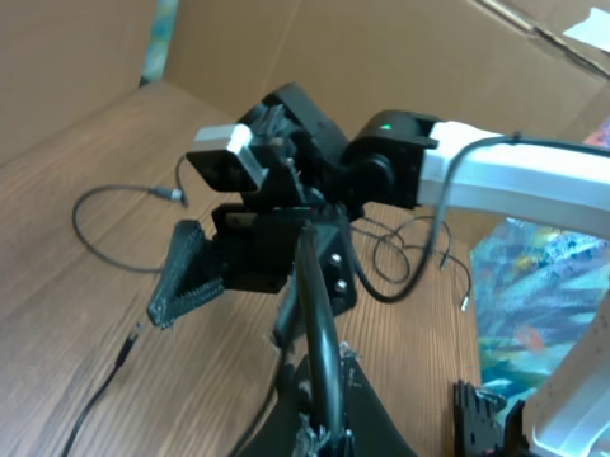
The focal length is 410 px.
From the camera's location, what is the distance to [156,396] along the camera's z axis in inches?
18.53

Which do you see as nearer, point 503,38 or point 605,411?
point 605,411

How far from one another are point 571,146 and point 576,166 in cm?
3.1

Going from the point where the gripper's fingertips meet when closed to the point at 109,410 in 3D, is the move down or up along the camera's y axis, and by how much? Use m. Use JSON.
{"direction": "down", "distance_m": 0.157}

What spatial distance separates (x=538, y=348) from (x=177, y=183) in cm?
104.6

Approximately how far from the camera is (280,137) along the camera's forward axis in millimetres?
271

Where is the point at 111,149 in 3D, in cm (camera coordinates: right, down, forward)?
(-32.1, -13.2, 70.9)

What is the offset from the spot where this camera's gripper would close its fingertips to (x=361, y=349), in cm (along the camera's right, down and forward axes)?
(8.1, 15.1, 53.1)

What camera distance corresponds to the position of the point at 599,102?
27.21 inches

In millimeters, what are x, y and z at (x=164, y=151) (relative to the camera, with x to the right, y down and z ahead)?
(-250, -138, 758)

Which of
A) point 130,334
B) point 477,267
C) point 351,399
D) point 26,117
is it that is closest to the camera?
point 351,399

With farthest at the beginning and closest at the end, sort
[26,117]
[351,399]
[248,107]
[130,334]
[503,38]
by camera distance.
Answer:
[248,107]
[503,38]
[26,117]
[130,334]
[351,399]

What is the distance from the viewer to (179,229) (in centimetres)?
31.3

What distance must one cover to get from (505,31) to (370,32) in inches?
9.13

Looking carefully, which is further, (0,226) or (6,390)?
(0,226)

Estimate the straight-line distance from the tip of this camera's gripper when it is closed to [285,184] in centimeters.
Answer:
20.1

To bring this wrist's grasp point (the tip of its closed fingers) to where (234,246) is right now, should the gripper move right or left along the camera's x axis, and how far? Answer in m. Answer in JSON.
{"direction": "left", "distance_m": 0.060}

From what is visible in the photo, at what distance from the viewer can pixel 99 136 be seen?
2.360 ft

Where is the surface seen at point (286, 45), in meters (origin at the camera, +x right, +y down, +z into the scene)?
(-0.034, -0.355, 0.801)

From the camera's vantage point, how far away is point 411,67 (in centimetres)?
75.7

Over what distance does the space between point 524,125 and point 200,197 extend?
611 mm

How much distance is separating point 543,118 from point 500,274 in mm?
419

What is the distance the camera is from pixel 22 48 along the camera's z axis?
0.54 meters

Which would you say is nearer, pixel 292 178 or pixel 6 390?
pixel 292 178

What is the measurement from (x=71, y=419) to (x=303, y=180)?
33.9 cm

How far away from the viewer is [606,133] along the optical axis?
0.73 m

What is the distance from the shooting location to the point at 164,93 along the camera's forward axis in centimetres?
88.2
